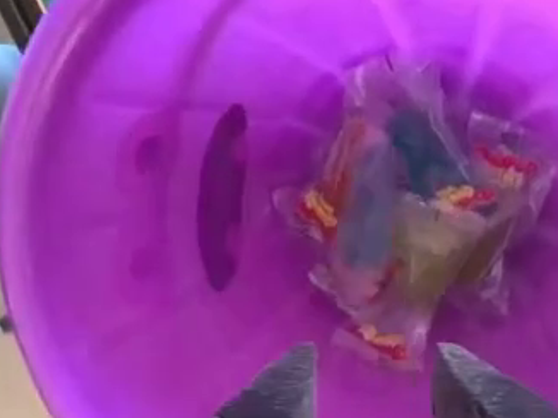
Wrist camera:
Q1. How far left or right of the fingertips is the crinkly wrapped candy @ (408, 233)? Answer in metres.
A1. 0.019 m right.

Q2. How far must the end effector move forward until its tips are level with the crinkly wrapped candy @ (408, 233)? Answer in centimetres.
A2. 11.4 cm from the fingertips.

